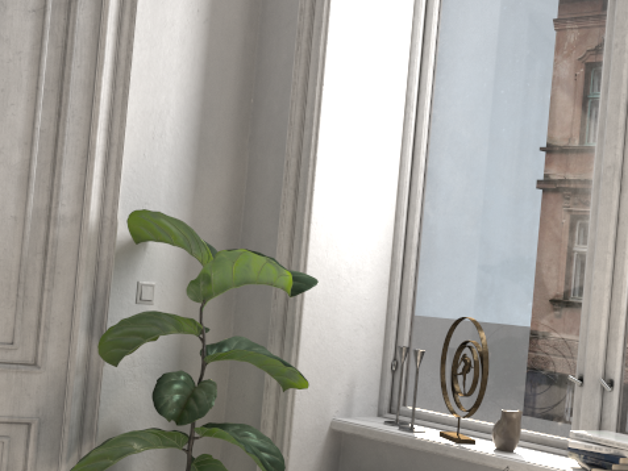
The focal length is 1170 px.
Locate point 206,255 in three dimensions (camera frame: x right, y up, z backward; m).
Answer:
(-0.36, -0.07, -3.86)

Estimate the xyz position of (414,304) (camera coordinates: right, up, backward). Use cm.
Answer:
(38, -26, -448)

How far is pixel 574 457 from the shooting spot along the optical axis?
12.1ft

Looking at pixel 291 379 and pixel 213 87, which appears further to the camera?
pixel 213 87

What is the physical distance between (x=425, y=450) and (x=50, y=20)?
194cm

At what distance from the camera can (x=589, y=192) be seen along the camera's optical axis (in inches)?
157

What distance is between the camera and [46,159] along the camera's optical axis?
3893mm

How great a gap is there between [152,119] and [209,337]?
0.85m

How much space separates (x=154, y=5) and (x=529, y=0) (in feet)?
4.39

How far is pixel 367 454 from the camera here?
426 cm

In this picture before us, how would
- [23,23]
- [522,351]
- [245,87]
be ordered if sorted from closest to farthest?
[23,23], [522,351], [245,87]

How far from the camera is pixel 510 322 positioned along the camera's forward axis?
4170 mm

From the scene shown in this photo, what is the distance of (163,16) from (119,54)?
256 mm

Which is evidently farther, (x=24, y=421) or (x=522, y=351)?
(x=522, y=351)

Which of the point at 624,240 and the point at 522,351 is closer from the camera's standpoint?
the point at 624,240

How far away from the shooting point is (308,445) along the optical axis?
423 cm

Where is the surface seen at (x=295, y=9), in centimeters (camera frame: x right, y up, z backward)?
(-7, 83, -432)

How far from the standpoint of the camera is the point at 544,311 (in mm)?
4080

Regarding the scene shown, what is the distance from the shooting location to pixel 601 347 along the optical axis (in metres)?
3.87

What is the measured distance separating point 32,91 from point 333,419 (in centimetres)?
160

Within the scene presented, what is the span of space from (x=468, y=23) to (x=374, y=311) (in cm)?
114

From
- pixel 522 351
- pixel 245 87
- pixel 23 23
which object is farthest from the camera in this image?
pixel 245 87

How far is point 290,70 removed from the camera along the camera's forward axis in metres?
4.32
